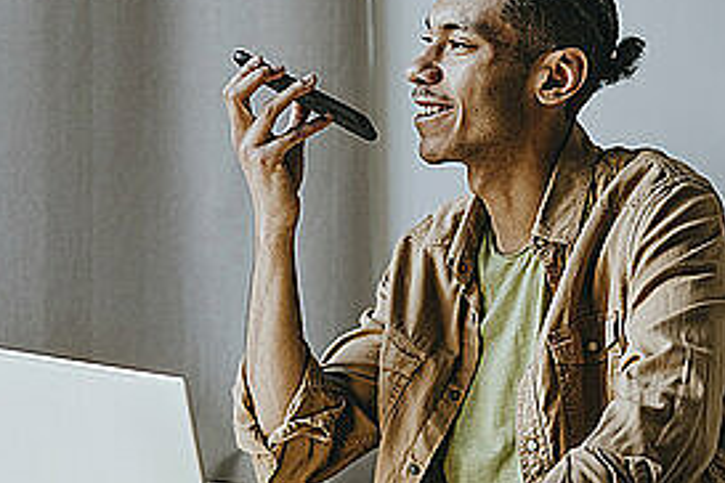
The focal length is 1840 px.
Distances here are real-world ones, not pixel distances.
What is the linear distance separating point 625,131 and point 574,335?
1.34 metres

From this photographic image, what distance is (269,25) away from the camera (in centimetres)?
288

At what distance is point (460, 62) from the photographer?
1.99 m

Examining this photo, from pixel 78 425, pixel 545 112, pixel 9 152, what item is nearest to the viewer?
pixel 78 425

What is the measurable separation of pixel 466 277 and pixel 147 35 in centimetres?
100

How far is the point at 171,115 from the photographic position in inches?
113

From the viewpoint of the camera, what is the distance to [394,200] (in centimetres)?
305

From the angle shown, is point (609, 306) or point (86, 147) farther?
point (86, 147)

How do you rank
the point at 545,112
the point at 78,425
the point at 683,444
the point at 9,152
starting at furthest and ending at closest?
the point at 9,152
the point at 545,112
the point at 683,444
the point at 78,425

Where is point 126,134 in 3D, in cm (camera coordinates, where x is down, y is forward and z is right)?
(-17, 285, -36)

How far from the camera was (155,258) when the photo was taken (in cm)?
287

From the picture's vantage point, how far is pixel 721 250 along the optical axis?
1.80m

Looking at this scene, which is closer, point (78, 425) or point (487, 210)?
point (78, 425)

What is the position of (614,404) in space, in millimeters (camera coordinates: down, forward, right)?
(149, 1681, 231)

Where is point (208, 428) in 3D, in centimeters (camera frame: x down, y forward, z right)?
(30, 292, -24)

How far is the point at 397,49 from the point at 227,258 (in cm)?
45

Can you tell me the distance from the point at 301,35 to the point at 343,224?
0.30 m

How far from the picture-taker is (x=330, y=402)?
2039 mm

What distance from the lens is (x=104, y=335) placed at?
2.84 meters

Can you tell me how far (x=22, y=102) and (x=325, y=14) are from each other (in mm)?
487

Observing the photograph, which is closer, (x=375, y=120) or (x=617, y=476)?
(x=617, y=476)

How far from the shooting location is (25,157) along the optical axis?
280 cm

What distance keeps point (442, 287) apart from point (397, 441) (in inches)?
7.2
